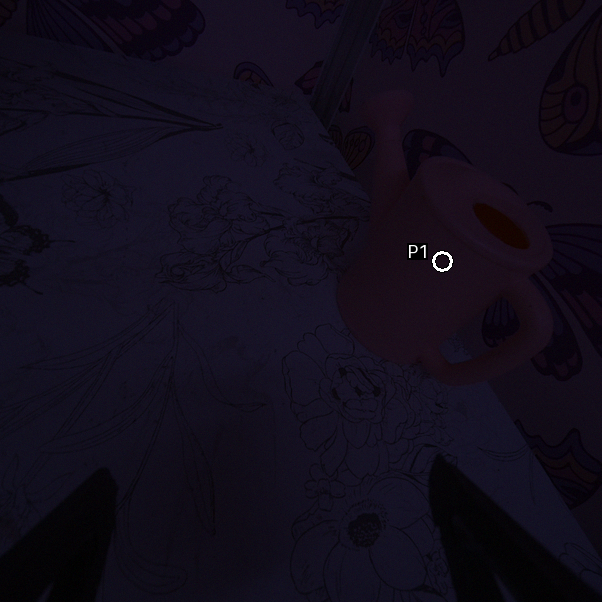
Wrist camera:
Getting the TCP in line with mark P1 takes 10 centimetres right and 1 centimetre up.
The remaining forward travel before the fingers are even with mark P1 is 13 centimetres.
